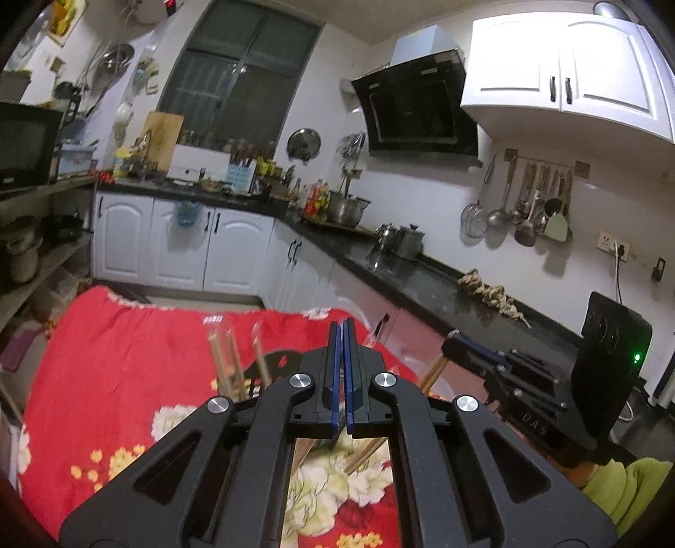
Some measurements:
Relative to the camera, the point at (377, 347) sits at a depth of 67.3 cm.
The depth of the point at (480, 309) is 76.9 cm.
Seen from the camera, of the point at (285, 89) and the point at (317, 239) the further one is the point at (285, 89).
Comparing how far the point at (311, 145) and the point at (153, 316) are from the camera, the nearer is the point at (153, 316).
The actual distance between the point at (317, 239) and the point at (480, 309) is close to 72.6 cm.
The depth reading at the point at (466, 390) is 50.5 cm.
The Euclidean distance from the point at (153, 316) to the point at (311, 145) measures 200.9 cm.
